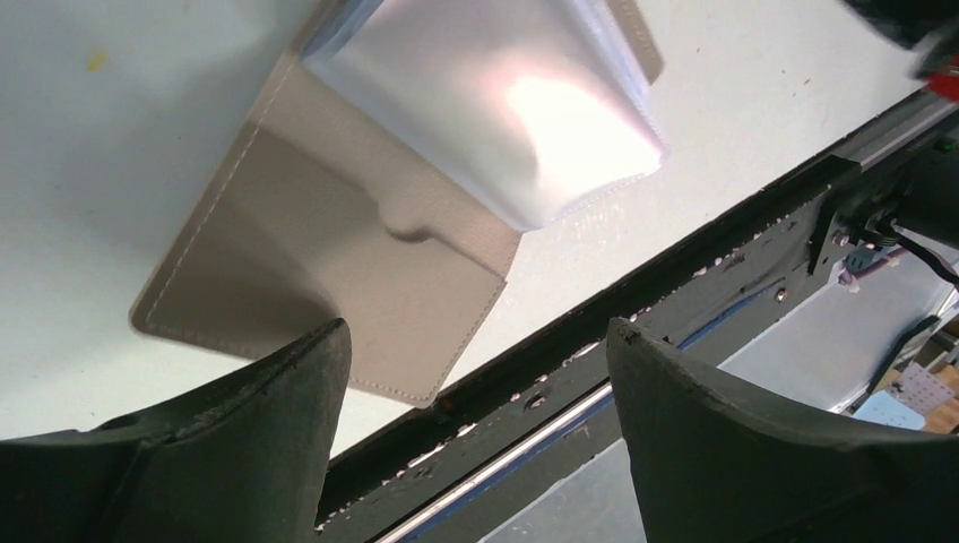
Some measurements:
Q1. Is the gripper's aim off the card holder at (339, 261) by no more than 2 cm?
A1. no

